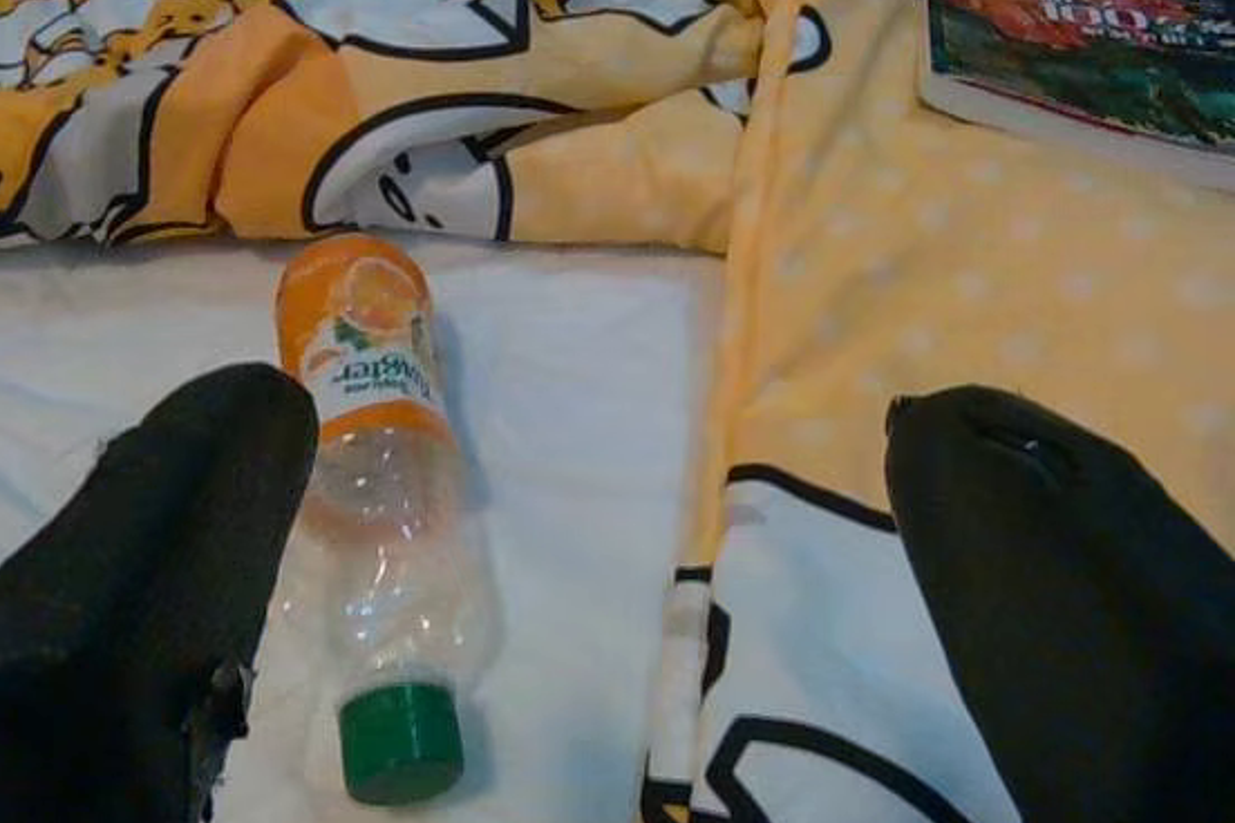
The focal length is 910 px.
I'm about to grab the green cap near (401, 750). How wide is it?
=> The green cap near (401, 750): about 2.8 centimetres.
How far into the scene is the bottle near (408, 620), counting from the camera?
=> 26.1 centimetres or so.
